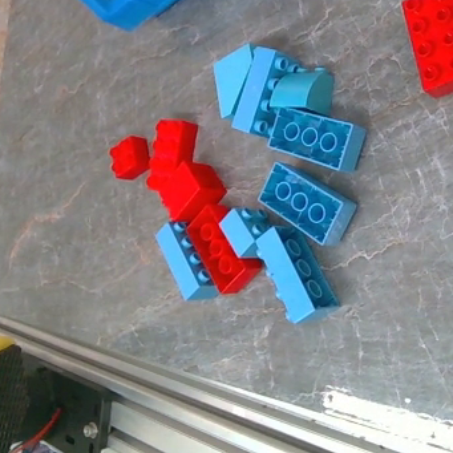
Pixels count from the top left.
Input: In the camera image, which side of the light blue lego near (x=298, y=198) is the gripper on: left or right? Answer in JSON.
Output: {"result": "left"}
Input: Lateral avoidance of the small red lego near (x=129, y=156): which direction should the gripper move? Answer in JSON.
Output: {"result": "right"}
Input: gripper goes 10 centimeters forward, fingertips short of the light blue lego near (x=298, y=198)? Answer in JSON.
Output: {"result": true}
